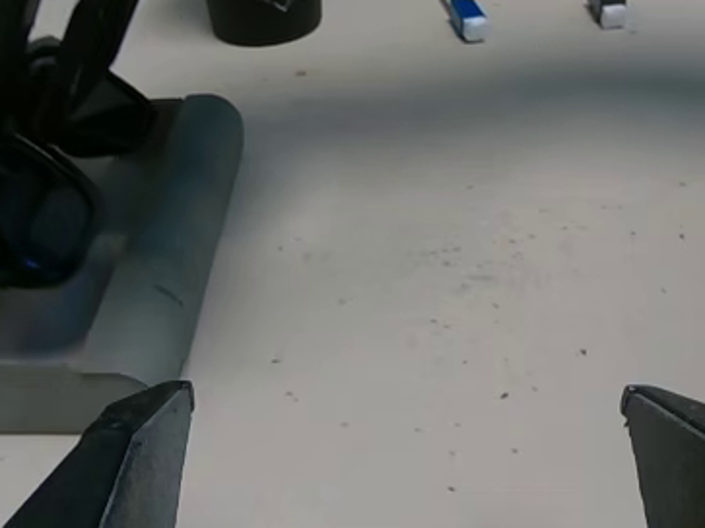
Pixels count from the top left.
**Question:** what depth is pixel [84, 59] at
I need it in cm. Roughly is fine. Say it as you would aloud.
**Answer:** Twenty-three centimetres

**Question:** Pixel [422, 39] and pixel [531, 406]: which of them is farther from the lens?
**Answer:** Pixel [422, 39]

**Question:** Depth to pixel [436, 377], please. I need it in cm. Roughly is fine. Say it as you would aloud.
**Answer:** Twenty-two centimetres

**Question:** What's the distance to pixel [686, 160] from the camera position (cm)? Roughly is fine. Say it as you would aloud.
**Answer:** Twenty-nine centimetres

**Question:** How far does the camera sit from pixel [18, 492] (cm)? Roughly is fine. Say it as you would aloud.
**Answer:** Nineteen centimetres

